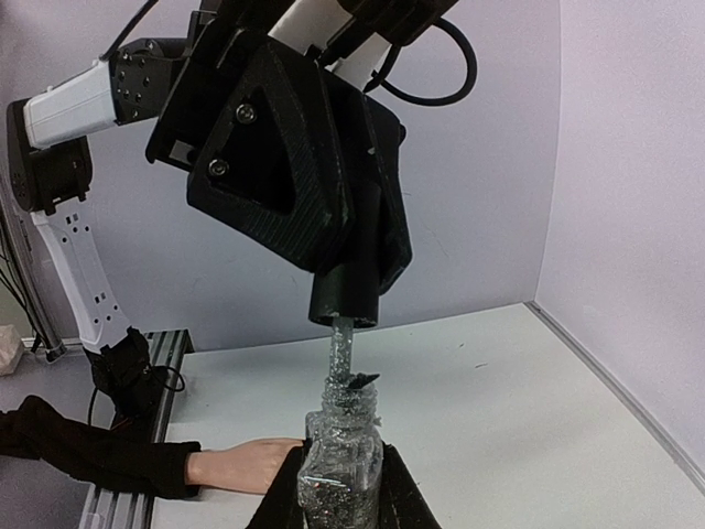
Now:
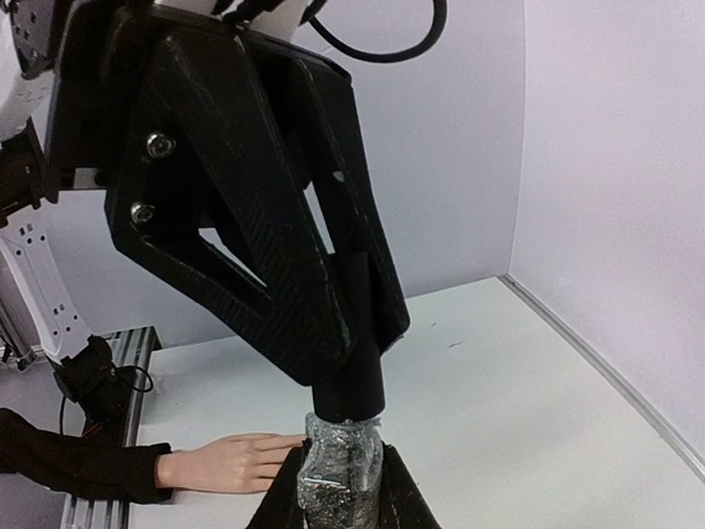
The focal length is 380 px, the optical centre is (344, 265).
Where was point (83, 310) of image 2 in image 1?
[121, 305]
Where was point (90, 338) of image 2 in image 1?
[129, 330]
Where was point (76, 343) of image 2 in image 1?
[116, 333]
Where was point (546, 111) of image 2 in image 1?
[579, 144]
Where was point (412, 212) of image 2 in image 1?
[447, 235]
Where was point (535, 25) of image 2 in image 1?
[571, 60]
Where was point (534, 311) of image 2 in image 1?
[558, 337]
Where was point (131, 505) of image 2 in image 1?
[156, 499]
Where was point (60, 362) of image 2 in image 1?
[98, 351]
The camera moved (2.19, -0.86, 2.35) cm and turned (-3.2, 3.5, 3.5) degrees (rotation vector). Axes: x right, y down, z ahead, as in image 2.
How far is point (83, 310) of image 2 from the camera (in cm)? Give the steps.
In image 1: (121, 305)
Lens distortion: too large to triangulate
Depth ≈ 58.9 cm
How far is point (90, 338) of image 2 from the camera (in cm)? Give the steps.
In image 1: (129, 330)
Lens distortion: too large to triangulate
Depth ≈ 41.4 cm
